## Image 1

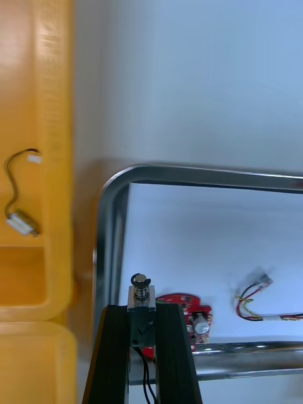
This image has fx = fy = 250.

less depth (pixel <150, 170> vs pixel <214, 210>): Pixel <150, 170>.
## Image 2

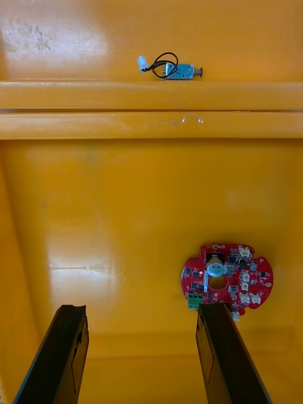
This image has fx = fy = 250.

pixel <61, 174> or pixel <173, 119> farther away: Pixel <61, 174>.
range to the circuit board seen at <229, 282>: 9.7 in.
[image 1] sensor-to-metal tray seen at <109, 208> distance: 7.8 in.
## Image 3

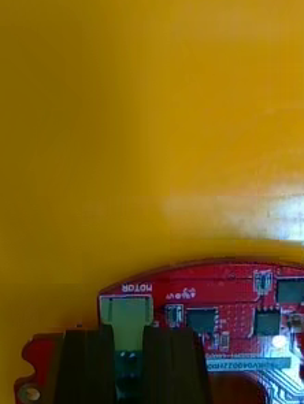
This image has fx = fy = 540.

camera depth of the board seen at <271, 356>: 4.6 in.
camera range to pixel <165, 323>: 4.4 in.
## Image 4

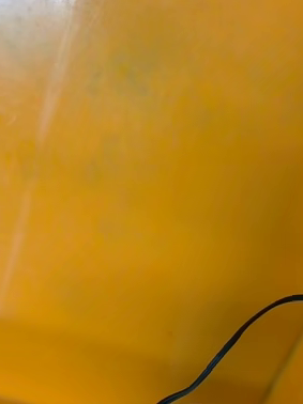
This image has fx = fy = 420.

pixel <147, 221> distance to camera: 7.7 in.
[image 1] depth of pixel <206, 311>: 11.1 in.
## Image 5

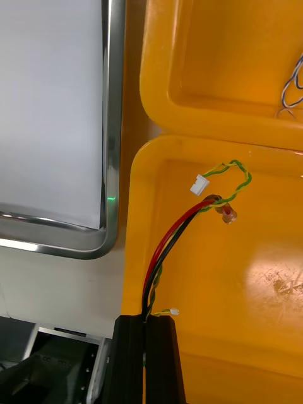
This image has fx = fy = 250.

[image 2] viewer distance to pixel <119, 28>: 7.1 in.
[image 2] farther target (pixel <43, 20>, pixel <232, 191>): Pixel <232, 191>.
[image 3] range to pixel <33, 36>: 3.3 in.
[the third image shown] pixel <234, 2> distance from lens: 3.2 in.
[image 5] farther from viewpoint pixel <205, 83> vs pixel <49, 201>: Pixel <49, 201>.
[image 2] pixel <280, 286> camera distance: 10.4 in.
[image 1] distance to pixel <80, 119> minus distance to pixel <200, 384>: -6.0 in.
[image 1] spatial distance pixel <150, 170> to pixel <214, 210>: 3.4 in.
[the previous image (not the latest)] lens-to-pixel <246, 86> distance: 7.0 in.
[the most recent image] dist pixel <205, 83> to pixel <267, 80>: 1.8 in.
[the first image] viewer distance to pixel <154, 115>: 7.9 in.
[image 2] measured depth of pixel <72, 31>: 7.1 in.
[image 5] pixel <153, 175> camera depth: 6.1 in.
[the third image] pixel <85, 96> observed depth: 3.5 in.
